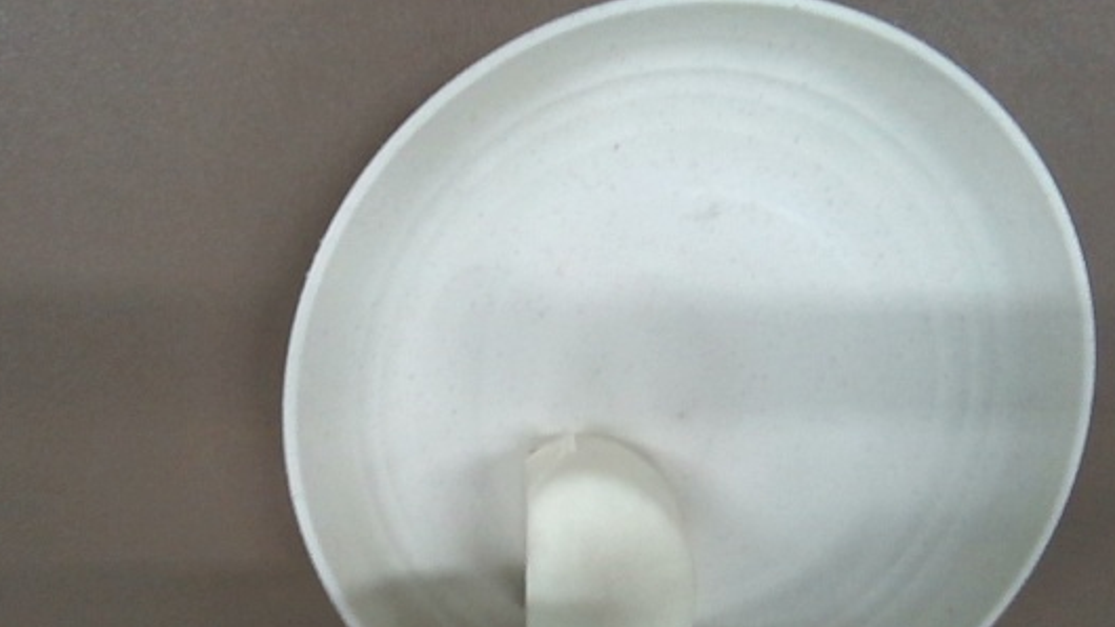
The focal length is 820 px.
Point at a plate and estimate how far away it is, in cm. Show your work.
Pixel: (832, 274)
Edge pixels: (297, 519), (1078, 248)
Apparent size = √((1078 - 297)² + (519 - 248)²) = 827 px
Real size ≈ 19.9 cm
Depth = focal length · real size / apparent size = 820 · 19.9 / 827 = 19.7 cm
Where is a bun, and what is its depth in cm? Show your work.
Pixel: (606, 592)
Edge pixels: (524, 569), (693, 569)
Apparent size = 693 - 524 = 169 px
Real size ≈ 4.1 cm
Depth = focal length · real size / apparent size = 820 · 4.1 / 169 = 19.9 cm
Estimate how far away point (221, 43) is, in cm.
18.5
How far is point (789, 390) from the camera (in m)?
0.22
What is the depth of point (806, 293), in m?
0.21
